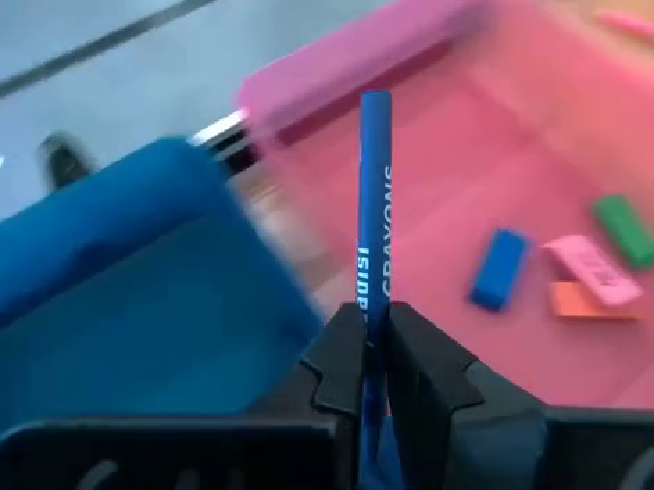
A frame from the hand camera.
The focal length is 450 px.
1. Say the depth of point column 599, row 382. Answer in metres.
0.233 m
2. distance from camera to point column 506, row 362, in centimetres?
23.9 cm
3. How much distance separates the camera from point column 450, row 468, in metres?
0.059 m
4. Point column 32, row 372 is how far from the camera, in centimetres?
24.2 cm
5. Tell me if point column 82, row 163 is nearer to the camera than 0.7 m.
yes
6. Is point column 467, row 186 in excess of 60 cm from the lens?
no
